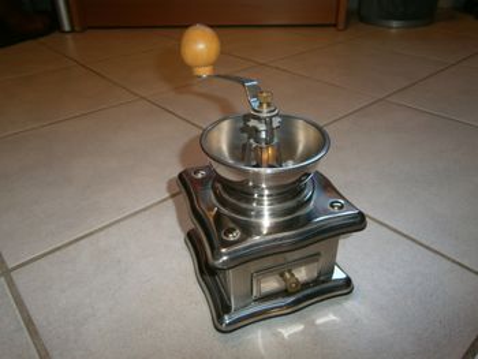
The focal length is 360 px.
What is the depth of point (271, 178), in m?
0.230
